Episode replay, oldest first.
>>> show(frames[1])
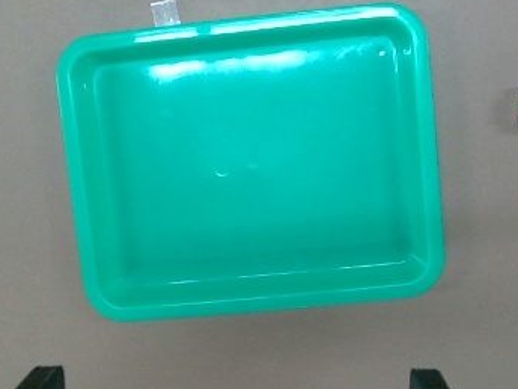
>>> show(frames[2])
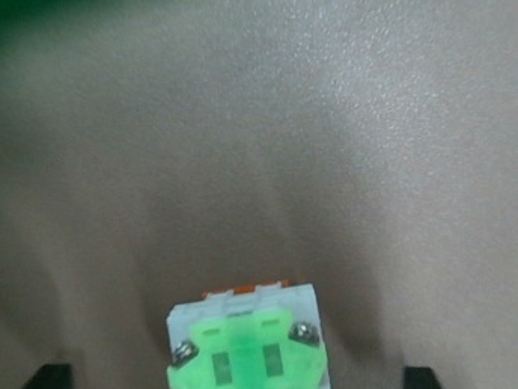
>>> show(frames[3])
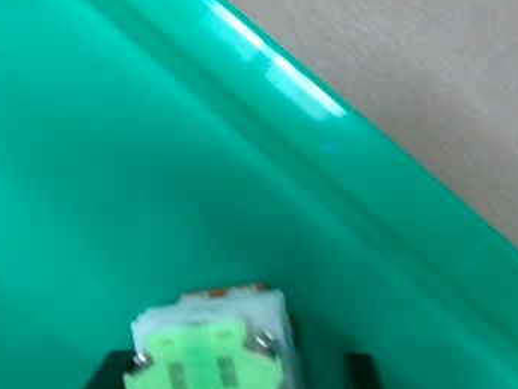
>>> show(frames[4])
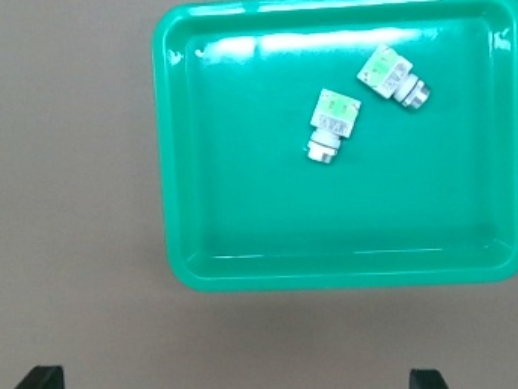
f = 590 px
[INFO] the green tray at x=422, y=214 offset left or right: Right by 150 mm.
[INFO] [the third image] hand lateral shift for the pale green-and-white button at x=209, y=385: Left by 4 mm.
